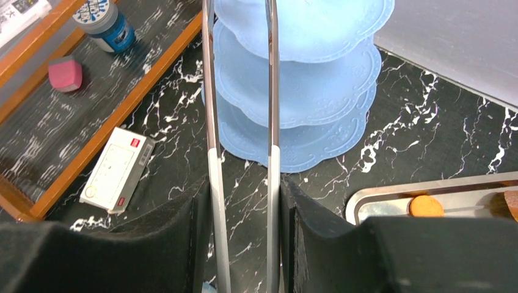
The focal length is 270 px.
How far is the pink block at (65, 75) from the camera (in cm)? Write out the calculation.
Actual size: about 5.4 cm
Opposite edges: (61, 58), (69, 90)
Apparent size = sqrt((69 - 61)^2 + (90 - 58)^2) = 33 px
Distance = focal length * actual size / apparent size = 270 * 5.4 / 33 = 44.2 cm
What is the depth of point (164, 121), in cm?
42.8
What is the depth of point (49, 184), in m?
0.41
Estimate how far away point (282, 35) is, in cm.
21.5
